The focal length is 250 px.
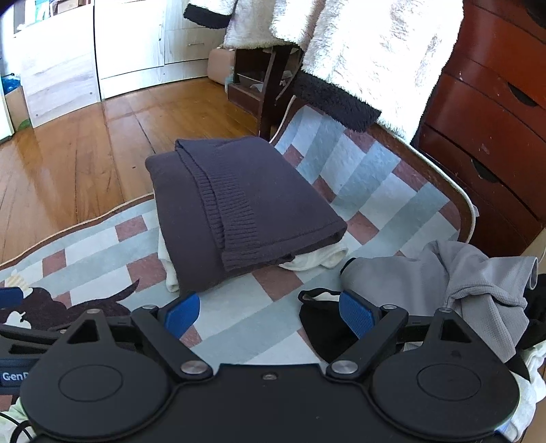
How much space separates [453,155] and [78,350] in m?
0.60

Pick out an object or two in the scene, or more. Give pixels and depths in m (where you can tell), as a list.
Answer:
- black garment (324,330): 0.388 m
- crumpled grey garment (460,283): 0.253 m
- red-brown dresser (494,119)

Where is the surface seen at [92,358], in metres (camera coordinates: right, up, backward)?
(-0.047, -0.033, -0.052)

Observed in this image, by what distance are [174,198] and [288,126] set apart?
39.3 cm

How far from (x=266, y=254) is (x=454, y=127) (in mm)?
453

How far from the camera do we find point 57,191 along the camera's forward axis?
0.56 metres

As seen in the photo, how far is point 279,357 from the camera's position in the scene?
1.235ft

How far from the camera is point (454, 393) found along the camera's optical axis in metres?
0.04

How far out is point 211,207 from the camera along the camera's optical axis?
415 mm

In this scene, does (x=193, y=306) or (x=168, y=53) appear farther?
(x=168, y=53)

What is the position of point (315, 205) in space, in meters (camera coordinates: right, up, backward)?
(0.084, 0.054, -0.426)

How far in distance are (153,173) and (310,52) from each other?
1.260 feet

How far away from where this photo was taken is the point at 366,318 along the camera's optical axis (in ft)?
0.30

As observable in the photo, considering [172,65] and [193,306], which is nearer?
[193,306]

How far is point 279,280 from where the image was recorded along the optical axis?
1.549ft

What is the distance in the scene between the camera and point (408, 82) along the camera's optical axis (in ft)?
1.04

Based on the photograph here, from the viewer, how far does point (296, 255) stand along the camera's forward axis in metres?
0.47

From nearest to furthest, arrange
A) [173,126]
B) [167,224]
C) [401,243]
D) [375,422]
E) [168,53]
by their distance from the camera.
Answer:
[375,422] → [167,224] → [401,243] → [173,126] → [168,53]
